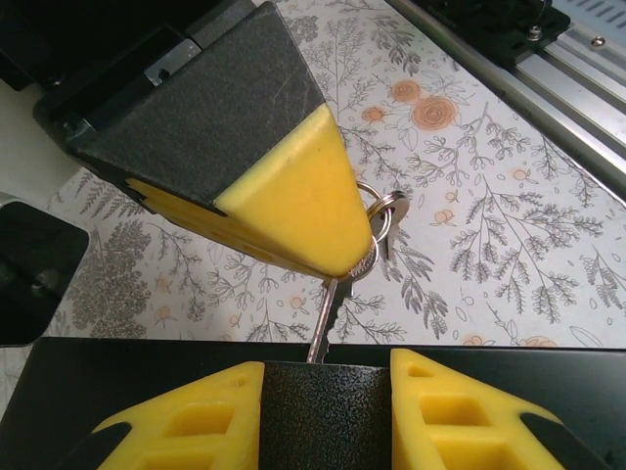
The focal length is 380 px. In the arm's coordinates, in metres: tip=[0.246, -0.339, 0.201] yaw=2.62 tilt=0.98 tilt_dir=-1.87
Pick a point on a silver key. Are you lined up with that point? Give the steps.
Silver key: pixel (337, 289)
Spot straight below the gripper: (323, 375)
Gap right in the image ≈ 0.005 m
Gap up in the image ≈ 0.021 m
Image right, in the arm's axes = (cos(yaw), sin(yaw)) = (cos(2.62), sin(2.62)) = (-0.867, 0.498)
Image up, in the arm's axes = (-sin(yaw), cos(yaw)) = (-0.498, -0.867)
Move = gap right * image right + gap up * image up = 0.005 * (-0.867, 0.498) + 0.021 * (-0.498, -0.867) = (-0.015, -0.016) m
New position = tip + move = (0.246, -0.339) + (-0.015, -0.016) = (0.231, -0.355) m
Length of the move = sqrt((-0.015)^2 + (-0.016)^2) = 0.022 m
Lined up (within 0.02 m)? 0.022 >= 0.02, so no
